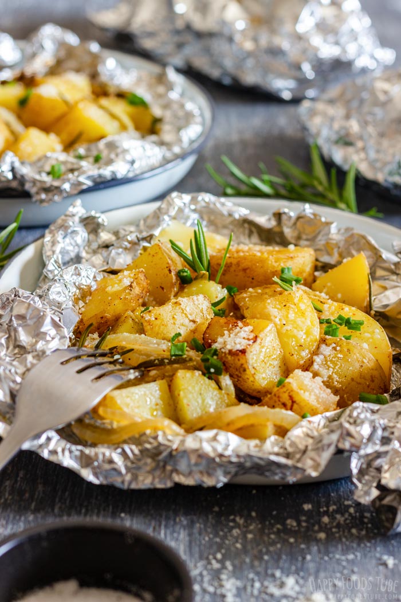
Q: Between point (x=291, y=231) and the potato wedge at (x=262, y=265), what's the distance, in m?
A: about 0.063 meters
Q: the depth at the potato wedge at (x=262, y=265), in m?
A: about 0.474 meters
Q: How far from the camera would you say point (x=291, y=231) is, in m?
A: about 0.531 meters
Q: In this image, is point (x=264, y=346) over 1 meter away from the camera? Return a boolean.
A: false
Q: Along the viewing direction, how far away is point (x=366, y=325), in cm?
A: about 45.3 centimeters
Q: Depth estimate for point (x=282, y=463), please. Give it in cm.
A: about 37.9 centimeters
